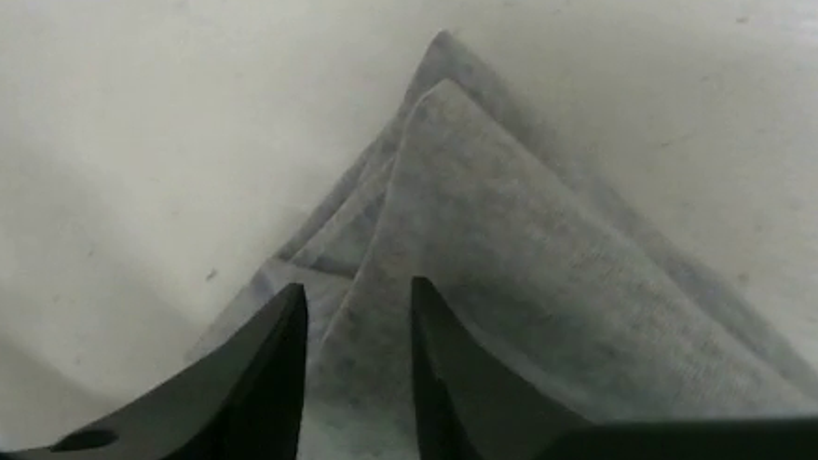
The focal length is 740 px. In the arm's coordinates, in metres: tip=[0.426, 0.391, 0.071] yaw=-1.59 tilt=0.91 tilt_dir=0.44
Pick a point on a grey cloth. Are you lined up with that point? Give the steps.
Grey cloth: pixel (463, 200)
Where the gripper would land if lowered straight down: (425, 272)
Offset right in the picture ≈ 0.010 m
Offset up in the picture ≈ 0.018 m
Picture right, in the arm's axes = (cos(yaw), sin(yaw)) = (cos(-1.59), sin(-1.59)) = (-0.019, -1.000)
Picture up, in the arm's axes = (-sin(yaw), cos(yaw)) = (1.000, -0.019)
Move = offset right × picture right + offset up × picture up = 0.010 × (-0.019, -1.000) + 0.018 × (1.000, -0.019) = (0.018, -0.010) m
New position = tip + move = (0.426, 0.391) + (0.018, -0.010) = (0.444, 0.381) m
Length of the move = √(0.018² + (-0.010)²) = 0.021 m
Lined up (within 0.02 m)? 0.021 ≥ 0.02, so no
